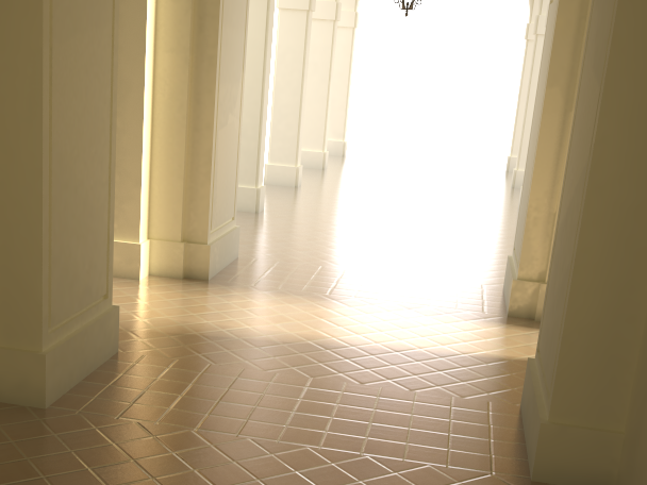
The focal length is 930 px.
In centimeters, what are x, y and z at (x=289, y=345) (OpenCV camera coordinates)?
(-32, 98, 879)

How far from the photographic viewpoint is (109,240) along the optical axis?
25.7 feet

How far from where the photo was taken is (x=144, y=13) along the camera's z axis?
10.3m

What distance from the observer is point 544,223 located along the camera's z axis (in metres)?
10.4

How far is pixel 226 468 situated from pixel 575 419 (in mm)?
2328

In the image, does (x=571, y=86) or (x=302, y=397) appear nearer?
(x=302, y=397)

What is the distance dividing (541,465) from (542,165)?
482cm

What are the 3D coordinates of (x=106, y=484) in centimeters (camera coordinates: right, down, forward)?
(-134, 149, 559)

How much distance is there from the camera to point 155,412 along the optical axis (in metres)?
6.83

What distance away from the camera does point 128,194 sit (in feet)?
35.0

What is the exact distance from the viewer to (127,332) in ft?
28.7

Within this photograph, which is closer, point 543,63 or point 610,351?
point 610,351

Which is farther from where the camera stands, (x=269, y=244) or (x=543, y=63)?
(x=269, y=244)

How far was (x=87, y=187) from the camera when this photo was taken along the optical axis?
7259 mm

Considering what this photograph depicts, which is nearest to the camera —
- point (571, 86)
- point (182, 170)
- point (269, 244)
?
point (571, 86)

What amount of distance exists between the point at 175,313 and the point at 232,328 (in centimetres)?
73

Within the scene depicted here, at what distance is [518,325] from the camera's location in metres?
10.2

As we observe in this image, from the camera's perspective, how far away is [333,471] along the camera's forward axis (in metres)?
6.09

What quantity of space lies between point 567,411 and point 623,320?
70 centimetres

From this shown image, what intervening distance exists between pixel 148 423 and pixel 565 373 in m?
2.92

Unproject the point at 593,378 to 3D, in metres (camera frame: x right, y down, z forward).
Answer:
(1.75, 0.89, 6.10)

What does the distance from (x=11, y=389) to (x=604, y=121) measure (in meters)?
4.48

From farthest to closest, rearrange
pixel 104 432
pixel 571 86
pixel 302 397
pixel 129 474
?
pixel 571 86 → pixel 302 397 → pixel 104 432 → pixel 129 474
